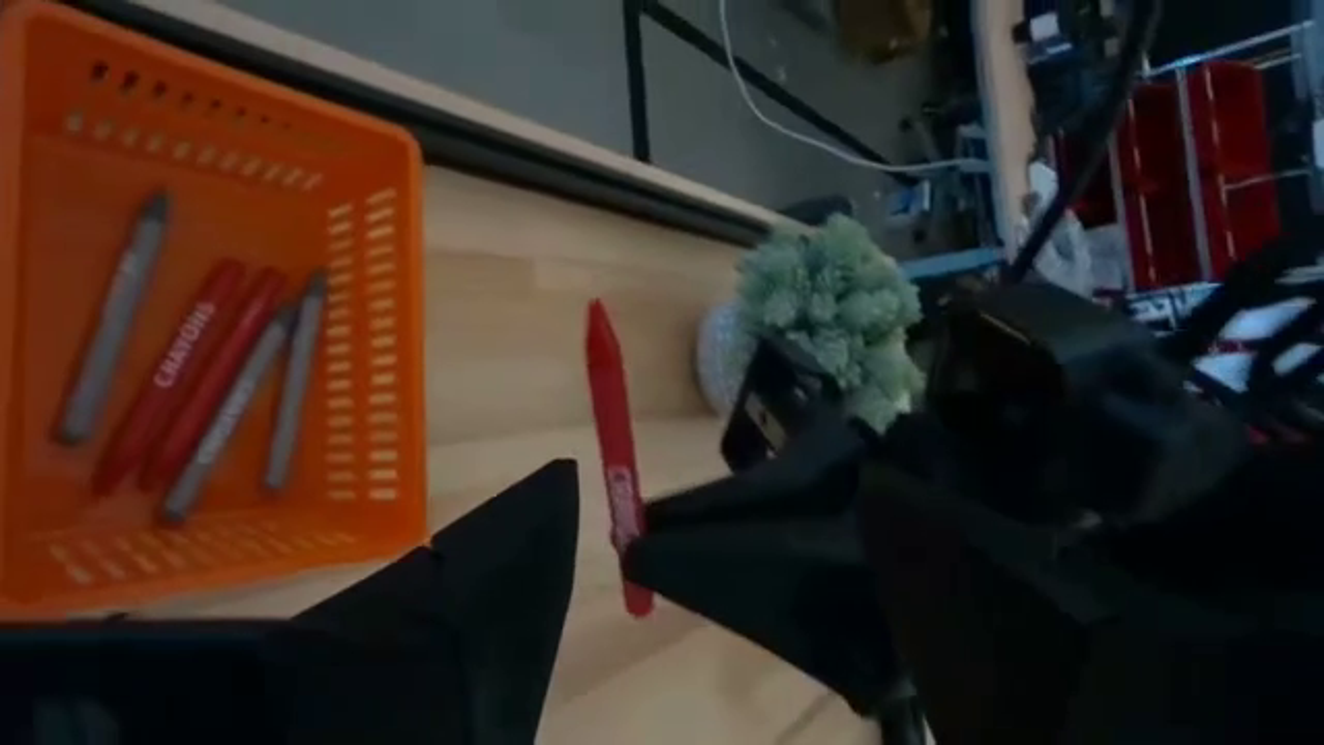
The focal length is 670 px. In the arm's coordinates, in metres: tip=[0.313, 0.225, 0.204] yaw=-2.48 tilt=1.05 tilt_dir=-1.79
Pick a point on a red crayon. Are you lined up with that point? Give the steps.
Red crayon: pixel (609, 425)
Going straight down, the gripper lands at: (226, 518)
Error right in the image: about 0.009 m
Error up in the image: about 0.016 m
Image right, in the arm's axes = (cos(yaw), sin(yaw)) = (cos(-2.48), sin(-2.48)) = (-0.789, -0.614)
Image up, in the arm's axes = (-sin(yaw), cos(yaw)) = (0.614, -0.789)
Move = error right * image right + error up * image up = 0.009 * (-0.789, -0.614) + 0.016 * (0.614, -0.789) = (0.003, -0.018) m
Goal = tip + move = (0.313, 0.225) + (0.003, -0.018) = (0.316, 0.207) m
Length of the move = sqrt(0.003^2 + (-0.018)^2) = 0.018 m
Lined up (within 0.02 m)? 0.018 < 0.02, so yes
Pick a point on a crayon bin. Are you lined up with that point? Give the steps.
Crayon bin: pixel (61, 549)
Going straight down, the gripper lands at: (226, 518)
Error right in the image: about -0.042 m
Error up in the image: about -0.010 m
Image right, in the arm's axes = (cos(yaw), sin(yaw)) = (cos(-2.48), sin(-2.48)) = (-0.789, -0.614)
Image up, in the arm's axes = (-sin(yaw), cos(yaw)) = (0.614, -0.789)
Move = error right * image right + error up * image up = -0.042 * (-0.789, -0.614) + (-0.010) * (0.614, -0.789) = (0.027, 0.034) m
Goal = tip + move = (0.313, 0.225) + (0.027, 0.034) = (0.340, 0.259) m
Length of the move = sqrt(0.027^2 + 0.034^2) = 0.043 m
Lined up (within 0.02 m)? 0.043 >= 0.02, so no
